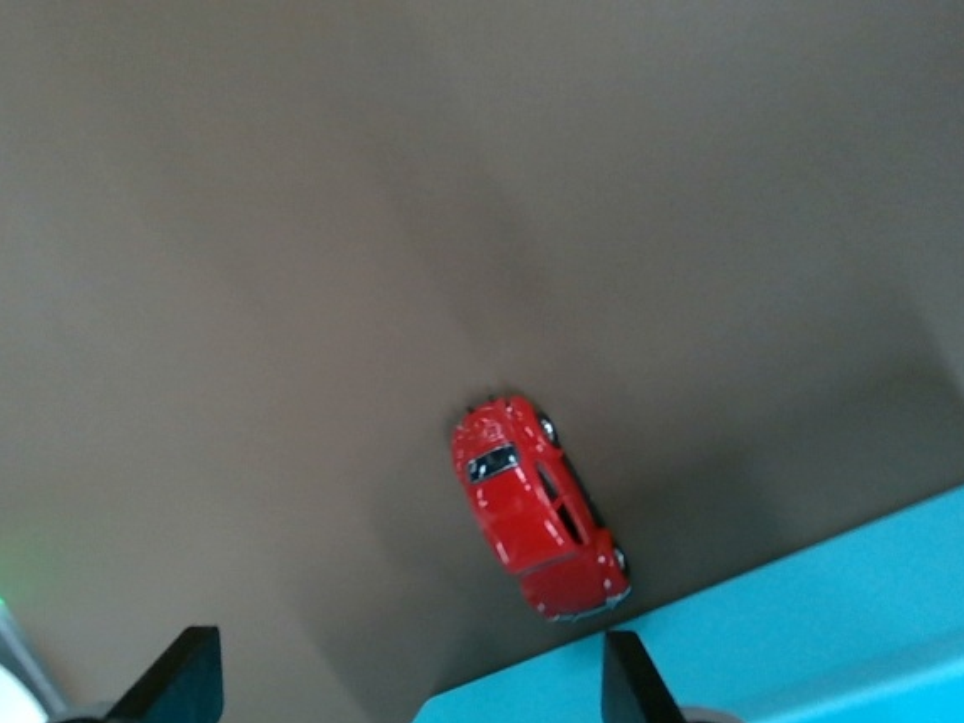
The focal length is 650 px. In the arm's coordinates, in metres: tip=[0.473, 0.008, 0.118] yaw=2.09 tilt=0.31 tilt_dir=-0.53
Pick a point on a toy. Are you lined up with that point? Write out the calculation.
Toy: at (536, 530)
Going straight down, the gripper lands at: (498, 495)
Offset right in the image ≈ 0.016 m
Offset up in the image ≈ -0.013 m
Image right, in the arm's axes = (cos(yaw), sin(yaw)) = (cos(2.09), sin(2.09)) = (-0.496, 0.868)
Image up, in the arm's axes = (-sin(yaw), cos(yaw)) = (-0.868, -0.496)
Move = offset right × image right + offset up × image up = 0.016 × (-0.496, 0.868) + (-0.013) × (-0.868, -0.496) = (0.003, 0.020) m
Target = tip + move = (0.473, 0.008) + (0.003, 0.020) = (0.476, 0.028) m
Distance to move = √(0.003² + 0.020²) = 0.02022 m
Lined up (within 0.02 m)? 0.02022 ≥ 0.02, so no
